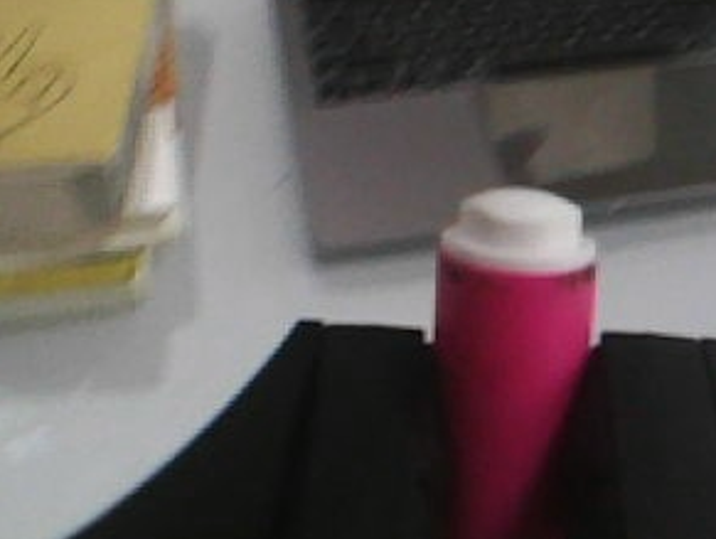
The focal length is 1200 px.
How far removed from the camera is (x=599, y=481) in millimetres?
97

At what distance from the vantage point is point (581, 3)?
59.0 cm

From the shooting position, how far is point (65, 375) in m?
0.450

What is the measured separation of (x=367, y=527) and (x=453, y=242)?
3.1cm

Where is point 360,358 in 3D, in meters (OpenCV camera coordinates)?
(0.000, 0.008, 0.112)

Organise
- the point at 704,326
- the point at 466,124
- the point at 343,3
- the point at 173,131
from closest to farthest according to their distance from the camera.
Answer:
the point at 704,326 < the point at 173,131 < the point at 466,124 < the point at 343,3

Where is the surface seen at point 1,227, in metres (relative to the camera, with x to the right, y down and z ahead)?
(-0.123, -0.016, 0.443)

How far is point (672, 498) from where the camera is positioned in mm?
90

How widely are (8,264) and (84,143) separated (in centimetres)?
5.5

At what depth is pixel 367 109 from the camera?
1.757ft

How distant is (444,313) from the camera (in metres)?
0.111

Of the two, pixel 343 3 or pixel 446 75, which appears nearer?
pixel 446 75

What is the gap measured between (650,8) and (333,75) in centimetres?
16.6

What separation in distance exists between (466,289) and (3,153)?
1.149ft

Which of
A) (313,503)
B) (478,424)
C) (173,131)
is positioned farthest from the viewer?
(173,131)

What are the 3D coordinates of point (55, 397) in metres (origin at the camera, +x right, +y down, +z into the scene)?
(-0.103, 0.043, 0.443)

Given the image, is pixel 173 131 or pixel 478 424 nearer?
pixel 478 424

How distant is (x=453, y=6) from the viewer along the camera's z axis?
23.25 inches

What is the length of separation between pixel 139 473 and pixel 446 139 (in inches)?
7.53

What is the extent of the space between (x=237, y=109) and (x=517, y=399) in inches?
18.04

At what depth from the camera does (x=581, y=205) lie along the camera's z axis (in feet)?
1.597

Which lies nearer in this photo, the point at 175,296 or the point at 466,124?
the point at 175,296

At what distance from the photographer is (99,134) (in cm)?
43.3
